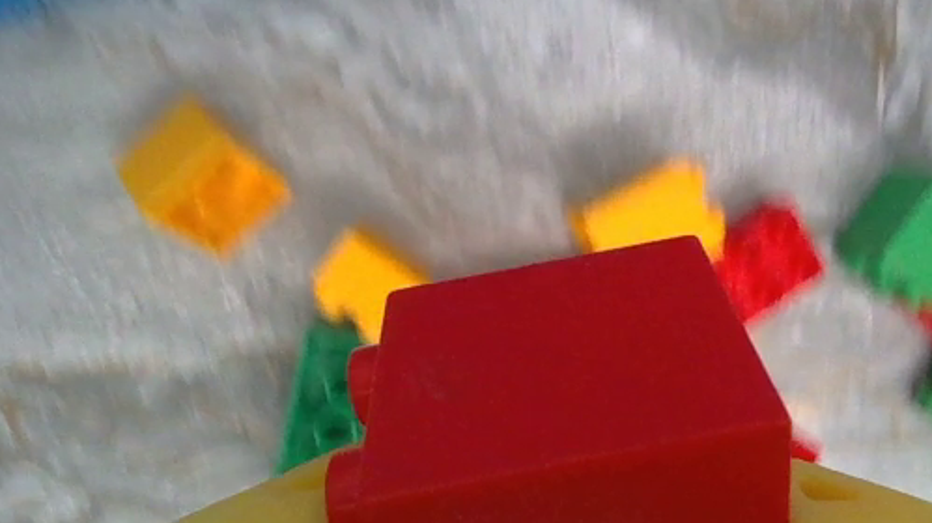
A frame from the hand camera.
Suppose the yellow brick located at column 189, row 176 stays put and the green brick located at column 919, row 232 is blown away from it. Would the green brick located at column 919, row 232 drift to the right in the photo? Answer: Yes.
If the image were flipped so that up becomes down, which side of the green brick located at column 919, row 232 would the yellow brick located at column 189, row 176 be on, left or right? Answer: Left.
